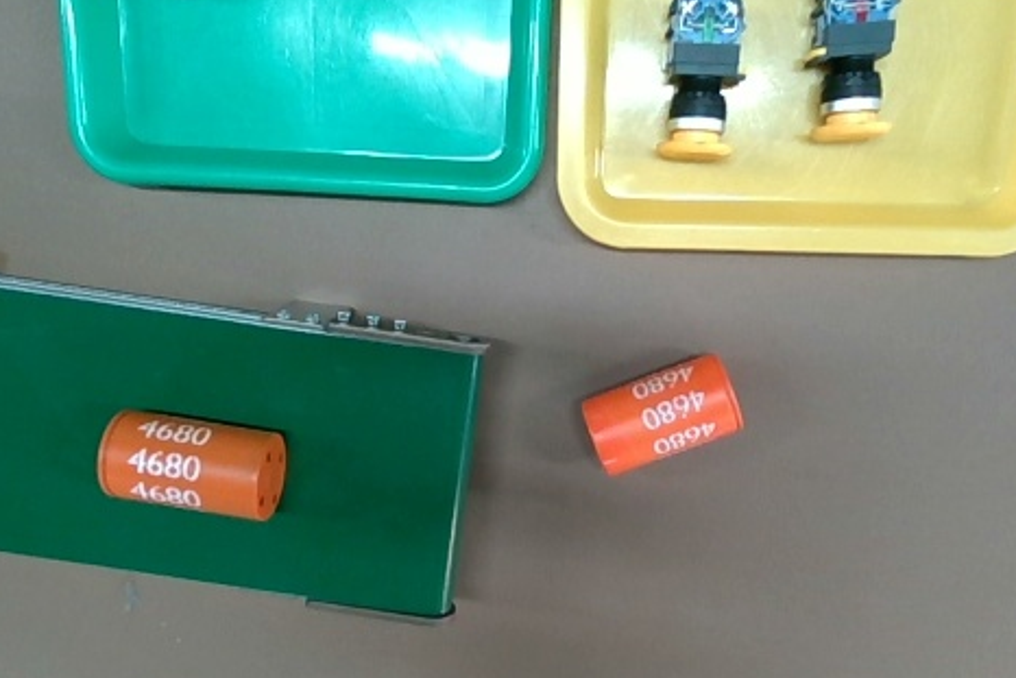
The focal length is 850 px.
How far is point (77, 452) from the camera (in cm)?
44.8
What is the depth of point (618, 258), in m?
0.47
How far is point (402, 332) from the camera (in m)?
0.43
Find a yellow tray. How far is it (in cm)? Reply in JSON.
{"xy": [840, 206], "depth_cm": 45.8}
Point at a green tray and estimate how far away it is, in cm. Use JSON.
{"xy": [297, 142], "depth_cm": 46.4}
